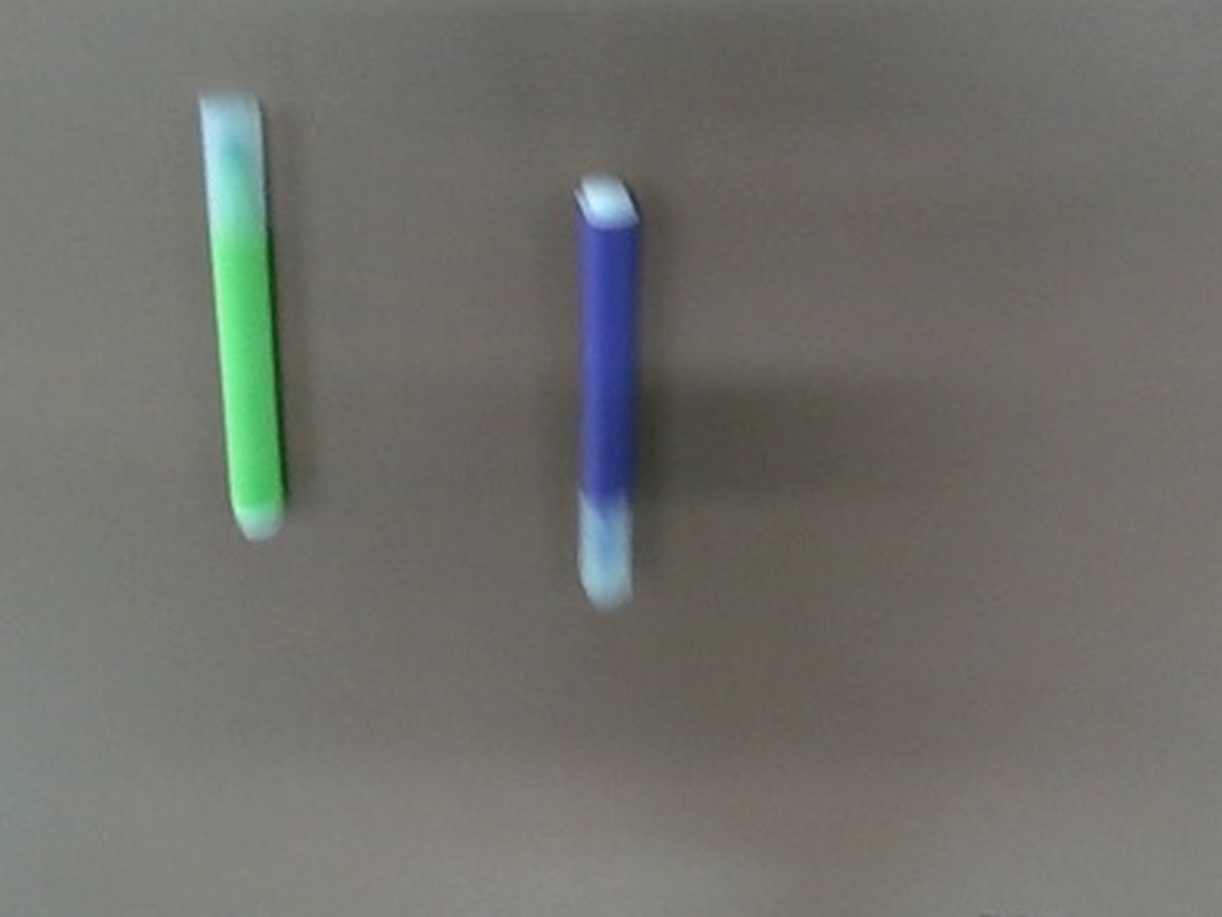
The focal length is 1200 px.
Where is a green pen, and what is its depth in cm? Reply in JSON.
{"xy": [229, 118], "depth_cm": 32.6}
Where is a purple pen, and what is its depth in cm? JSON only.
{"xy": [606, 211], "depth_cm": 32.9}
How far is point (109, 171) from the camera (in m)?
0.336
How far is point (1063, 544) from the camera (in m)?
0.381
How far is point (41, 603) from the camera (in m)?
0.413
